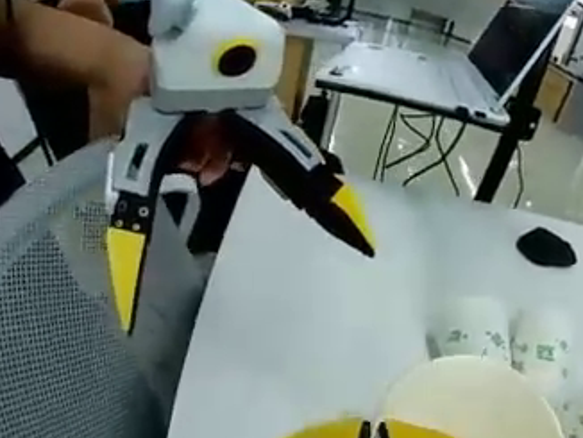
nearer item, the surface at [394, 281] vs the surface at [288, 210] = surface at [394, 281]
nearer item, the surface at [530, 104] vs the surface at [456, 265] = surface at [456, 265]
nearer item, the surface at [142, 410] vs the surface at [176, 276] = surface at [142, 410]
the surface at [473, 24] observed depth (cm) = 483.6
Euclidean distance the surface at [530, 104] to the surface at [456, 265] (cm) = 34.3
